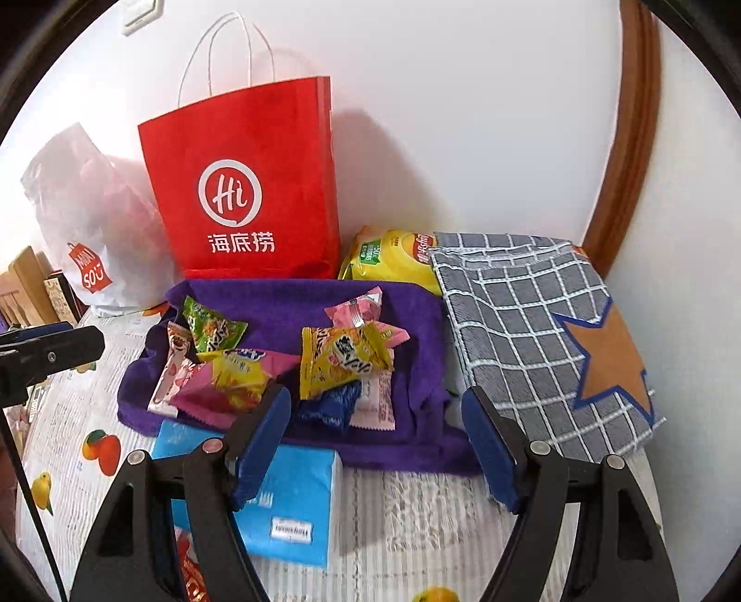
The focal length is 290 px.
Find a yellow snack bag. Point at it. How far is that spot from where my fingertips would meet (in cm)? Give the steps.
Where the fingertips would meet: pixel (378, 393), depth ≈ 12.9 cm
Yellow snack bag: pixel (338, 356), depth ≈ 22.8 cm
Forward = object depth - fingertip depth = 22.8 - 12.9 = 9.9 cm
Right of the fingertips ≈ -3.2 cm
Down from the fingertips ≈ -0.3 cm
Total distance = √(forward² + right² + down²) = √(9.9² + (-3.2)² + (-0.3)²) = 10.4 cm
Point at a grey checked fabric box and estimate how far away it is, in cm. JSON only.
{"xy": [505, 285], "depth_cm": 34.5}
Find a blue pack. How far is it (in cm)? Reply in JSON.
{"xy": [292, 517], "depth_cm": 14.2}
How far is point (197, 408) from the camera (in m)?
0.207
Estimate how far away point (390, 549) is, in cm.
17.0
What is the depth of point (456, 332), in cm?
27.0
